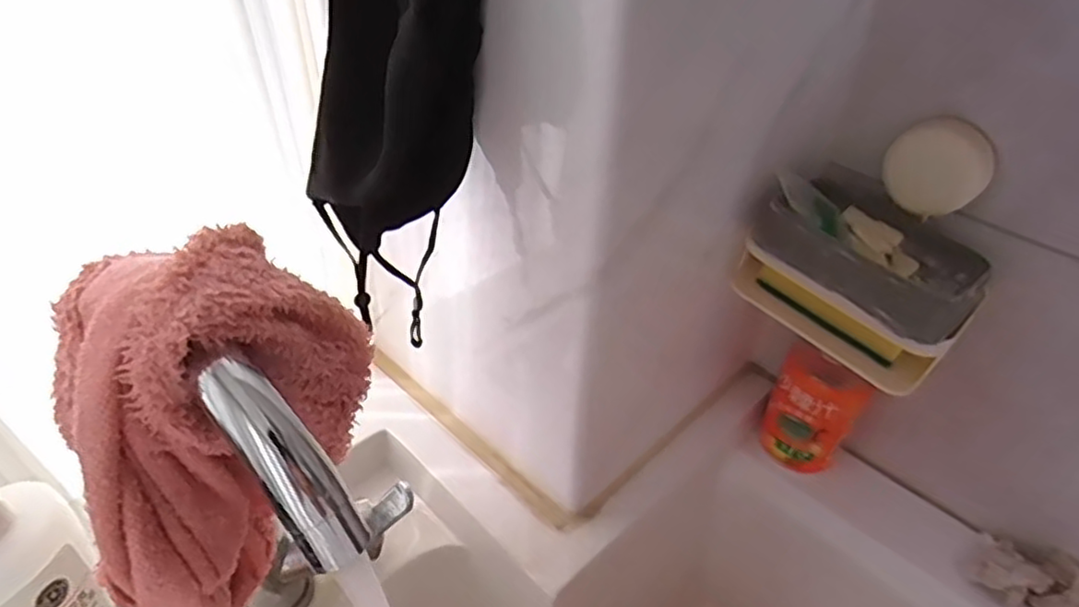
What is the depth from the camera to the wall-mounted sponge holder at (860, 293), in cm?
42.6
